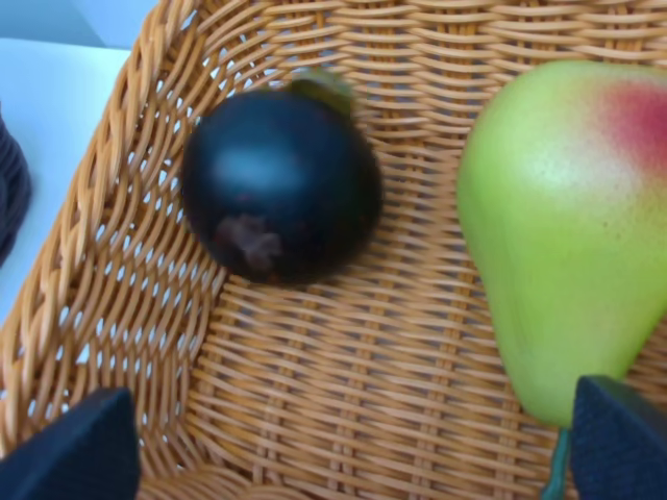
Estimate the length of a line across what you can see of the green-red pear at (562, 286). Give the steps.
True size ≈ 10.4 cm
Opposite edges: (562, 61), (562, 427)
Size in pixels = 427 - 61 = 366 px
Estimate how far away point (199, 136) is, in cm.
18.5
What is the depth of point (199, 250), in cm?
22.4
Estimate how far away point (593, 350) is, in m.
0.171
